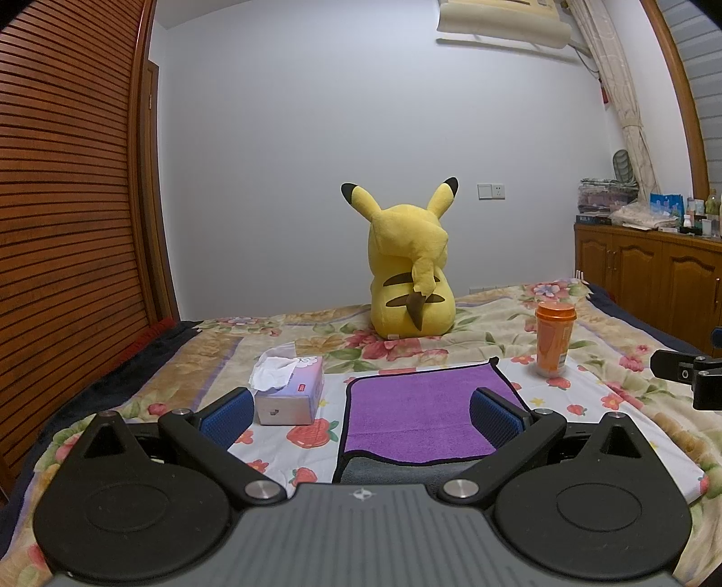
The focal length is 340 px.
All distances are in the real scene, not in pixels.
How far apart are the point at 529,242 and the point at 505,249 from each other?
17.8cm

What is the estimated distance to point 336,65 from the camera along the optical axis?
1.569 meters

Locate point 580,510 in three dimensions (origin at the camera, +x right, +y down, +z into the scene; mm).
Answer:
(41, 37, 45)

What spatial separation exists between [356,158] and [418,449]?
1.676m

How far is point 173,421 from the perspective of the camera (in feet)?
0.276

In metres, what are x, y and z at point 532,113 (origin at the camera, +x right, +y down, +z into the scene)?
(1.052, -1.245, 1.638)

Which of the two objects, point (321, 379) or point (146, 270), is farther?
point (146, 270)

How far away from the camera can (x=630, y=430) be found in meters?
0.071

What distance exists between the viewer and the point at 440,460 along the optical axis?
1.282ft

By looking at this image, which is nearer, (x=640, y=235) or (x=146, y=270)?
(x=146, y=270)

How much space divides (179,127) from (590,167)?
2656 millimetres

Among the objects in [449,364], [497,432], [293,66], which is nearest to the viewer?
[497,432]

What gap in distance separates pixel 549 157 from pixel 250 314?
2.109m

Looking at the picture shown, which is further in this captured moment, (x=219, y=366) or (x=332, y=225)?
(x=332, y=225)

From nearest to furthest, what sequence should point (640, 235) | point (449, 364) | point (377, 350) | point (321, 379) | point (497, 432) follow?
point (497, 432) → point (321, 379) → point (449, 364) → point (377, 350) → point (640, 235)

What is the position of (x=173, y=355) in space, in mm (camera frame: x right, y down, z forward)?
(-505, 115, 782)

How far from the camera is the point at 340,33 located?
1502mm

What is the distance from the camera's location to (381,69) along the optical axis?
158.2cm

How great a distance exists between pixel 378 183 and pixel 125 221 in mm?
1348

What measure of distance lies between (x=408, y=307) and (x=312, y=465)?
1.694 ft

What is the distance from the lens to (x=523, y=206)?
1.807 metres

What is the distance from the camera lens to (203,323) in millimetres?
1060

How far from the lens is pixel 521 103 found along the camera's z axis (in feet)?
5.333
